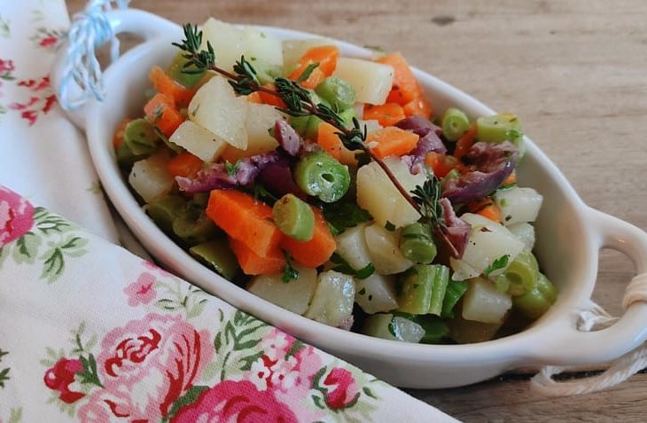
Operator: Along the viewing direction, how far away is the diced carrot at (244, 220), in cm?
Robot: Roughly 28cm.
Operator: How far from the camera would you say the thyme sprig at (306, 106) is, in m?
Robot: 0.28m or so.
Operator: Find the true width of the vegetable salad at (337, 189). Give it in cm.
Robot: My estimate is 7cm.
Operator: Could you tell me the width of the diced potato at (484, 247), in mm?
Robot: Around 18mm, I'd say.
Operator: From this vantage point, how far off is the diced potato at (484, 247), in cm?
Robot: I'd estimate 29cm.
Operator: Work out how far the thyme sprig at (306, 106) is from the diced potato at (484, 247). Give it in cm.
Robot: About 6cm apart.
